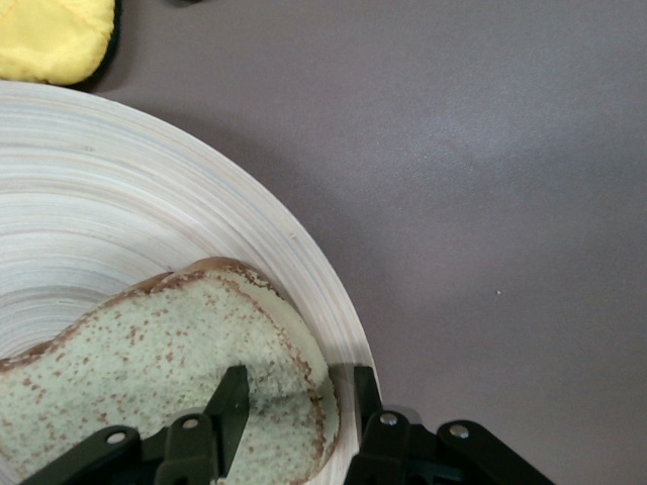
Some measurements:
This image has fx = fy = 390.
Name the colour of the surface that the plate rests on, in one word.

Grey

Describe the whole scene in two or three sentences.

A slice of bread, or something that looks like one, lies on a round, pale plate with fine circular streaks. The two black fingers of a gripper reach in from the bottom edge, with one finger over the bread. Part of a yellow object with a dark edge shows in the top left corner, and the rest of the view is a plain grey surface.

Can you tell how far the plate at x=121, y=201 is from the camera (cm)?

15.9 centimetres

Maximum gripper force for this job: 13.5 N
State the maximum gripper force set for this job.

The maximum gripper force is 13.5 N.

